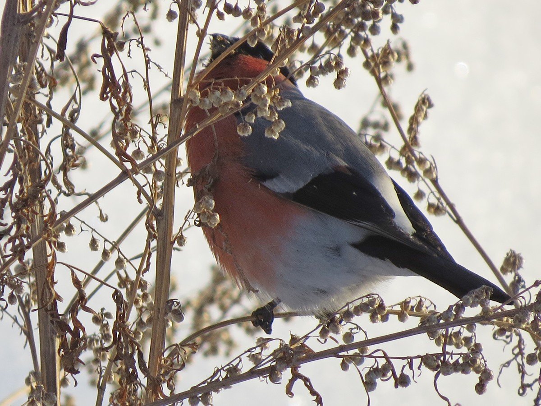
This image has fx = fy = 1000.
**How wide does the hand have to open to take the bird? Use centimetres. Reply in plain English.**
Measured across, the bird comes to 7.3 cm.

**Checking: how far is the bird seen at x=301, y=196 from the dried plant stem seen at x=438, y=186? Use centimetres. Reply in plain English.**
The Euclidean distance from the bird seen at x=301, y=196 to the dried plant stem seen at x=438, y=186 measures 5.2 cm.

